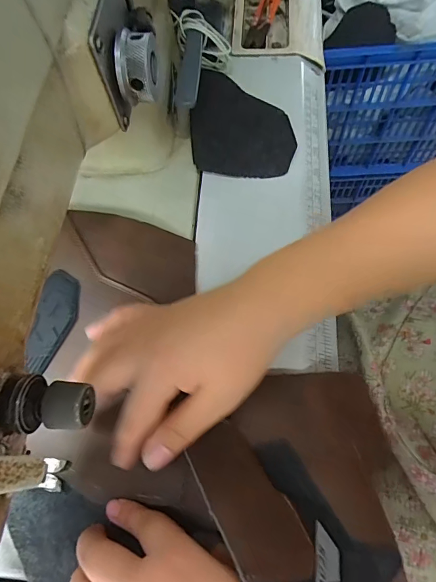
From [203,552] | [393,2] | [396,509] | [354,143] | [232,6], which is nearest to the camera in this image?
[203,552]

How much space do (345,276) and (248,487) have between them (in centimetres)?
14.1

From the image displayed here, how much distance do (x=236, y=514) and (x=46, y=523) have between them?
0.135m

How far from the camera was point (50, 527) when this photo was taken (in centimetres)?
25.7

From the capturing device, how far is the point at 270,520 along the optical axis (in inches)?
8.68

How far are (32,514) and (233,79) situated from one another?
414 mm

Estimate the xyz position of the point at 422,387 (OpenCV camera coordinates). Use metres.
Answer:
(0.210, 0.100, 0.399)

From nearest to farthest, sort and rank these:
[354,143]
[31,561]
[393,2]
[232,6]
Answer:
[31,561], [232,6], [393,2], [354,143]

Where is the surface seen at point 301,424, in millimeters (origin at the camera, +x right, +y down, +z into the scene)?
(59, 95, 275)

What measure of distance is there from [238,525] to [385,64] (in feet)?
2.232

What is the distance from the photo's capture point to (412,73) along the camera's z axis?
0.638 m

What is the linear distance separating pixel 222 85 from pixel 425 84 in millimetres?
464

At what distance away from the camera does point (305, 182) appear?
0.358 m

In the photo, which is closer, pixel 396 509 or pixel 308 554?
pixel 308 554

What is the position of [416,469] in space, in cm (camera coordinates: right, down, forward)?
(18.1, 16.3, 35.3)

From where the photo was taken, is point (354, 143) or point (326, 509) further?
point (354, 143)

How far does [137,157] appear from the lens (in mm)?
363

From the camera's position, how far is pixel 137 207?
0.353 metres

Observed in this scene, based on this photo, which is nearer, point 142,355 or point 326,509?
point 142,355

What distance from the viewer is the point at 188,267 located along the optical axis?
0.327m

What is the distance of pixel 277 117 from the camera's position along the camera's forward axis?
1.205 feet

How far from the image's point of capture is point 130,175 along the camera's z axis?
366mm

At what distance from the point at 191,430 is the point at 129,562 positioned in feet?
0.234
